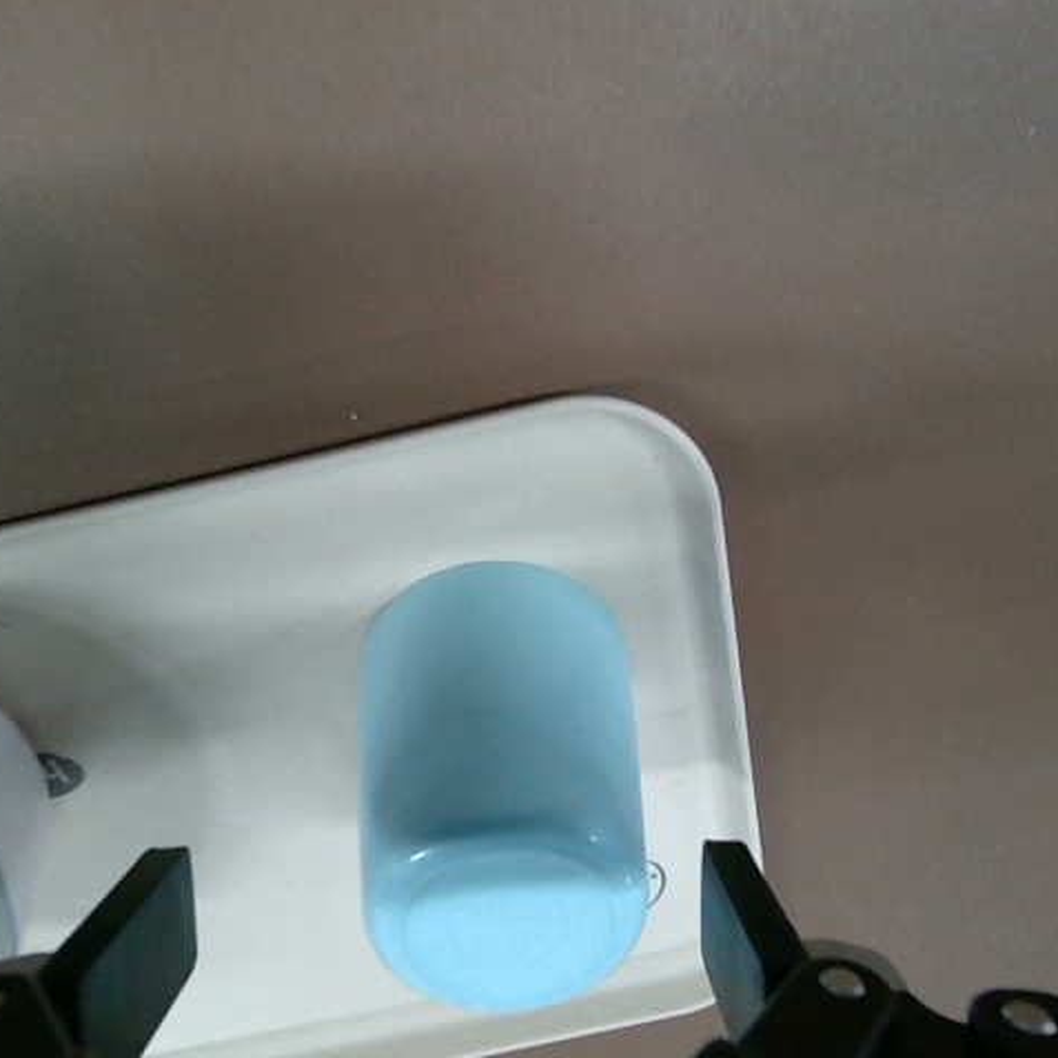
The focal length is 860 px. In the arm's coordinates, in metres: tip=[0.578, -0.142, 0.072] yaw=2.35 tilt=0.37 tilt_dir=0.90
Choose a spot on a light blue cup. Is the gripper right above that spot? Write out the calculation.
Light blue cup: at (502, 779)
Where the gripper would land: (452, 860)
Error right in the image ≈ 0.010 m
Error up in the image ≈ 0.013 m
Image right, in the arm's axes = (cos(yaw), sin(yaw)) = (cos(2.35), sin(2.35)) = (-0.703, 0.711)
Image up, in the arm's axes = (-sin(yaw), cos(yaw)) = (-0.711, -0.703)
Move = error right × image right + error up × image up = 0.010 × (-0.703, 0.711) + 0.013 × (-0.711, -0.703) = (-0.016, -0.002) m
Target = tip + move = (0.578, -0.142) + (-0.016, -0.002) = (0.562, -0.144) m
Length of the move = √((-0.016)² + (-0.002)²) = 0.016 m
Lined up (within 0.02 m)? 0.016 < 0.02, so yes
